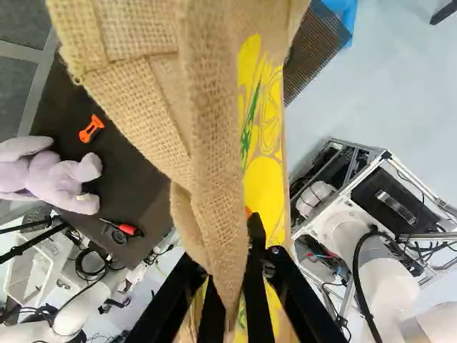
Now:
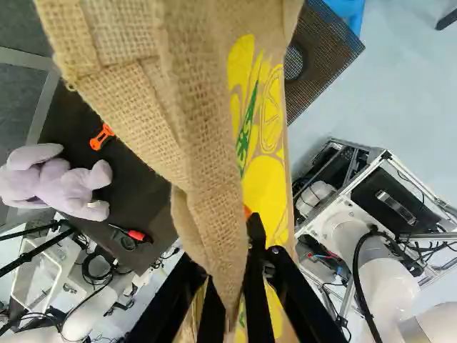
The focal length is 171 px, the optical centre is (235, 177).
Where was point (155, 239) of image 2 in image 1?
[145, 233]
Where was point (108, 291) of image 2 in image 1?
[99, 286]
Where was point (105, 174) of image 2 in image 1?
[94, 167]
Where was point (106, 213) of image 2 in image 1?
[96, 206]
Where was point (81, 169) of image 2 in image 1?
[70, 162]
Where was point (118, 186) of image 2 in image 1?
[108, 178]
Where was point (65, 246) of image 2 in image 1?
[57, 240]
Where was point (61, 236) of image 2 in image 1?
[53, 230]
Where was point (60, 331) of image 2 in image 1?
[51, 326]
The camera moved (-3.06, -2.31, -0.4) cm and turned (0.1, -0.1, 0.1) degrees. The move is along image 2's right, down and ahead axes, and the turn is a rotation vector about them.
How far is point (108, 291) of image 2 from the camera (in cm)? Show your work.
Match in image 1: (99, 286)
Lens distortion: small
Corrected for the turn = (99, 286) rotated by (-0.1, 0.1, -0.1) degrees = (100, 287)
Parallax in x = 100 − 108 = -8 px, too small to triangulate
Estimated depth ≈ 82.1 cm
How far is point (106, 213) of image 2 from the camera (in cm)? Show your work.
Match in image 1: (96, 206)
Lens distortion: small
Corrected for the turn = (96, 206) rotated by (-0.1, 0.1, -0.1) degrees = (97, 207)
Parallax in x = 97 − 106 = -9 px, too small to triangulate
Estimated depth ≈ 60.0 cm
